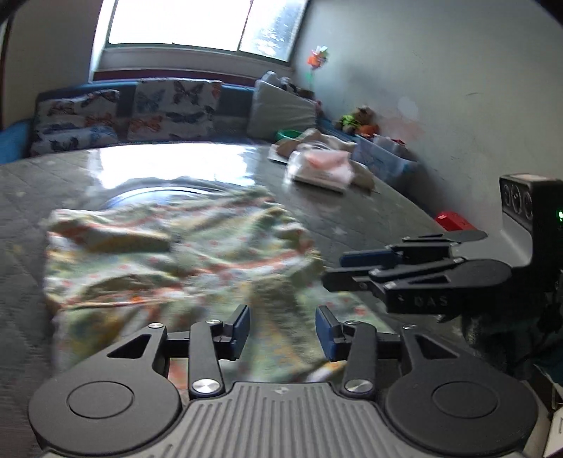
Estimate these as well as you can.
Give the depth of the spot at pixel (159, 137) relative to the camera.
Maybe 147.9 cm.
please estimate depth for the patterned shirt located at (169, 261)
Close to 26.2 cm.
camera to the spot at pixel (93, 375) distance pls
Roughly 5.3 cm.
How much distance separates the camera from the spot at pixel (200, 353)?
Looks like 7.7 cm.
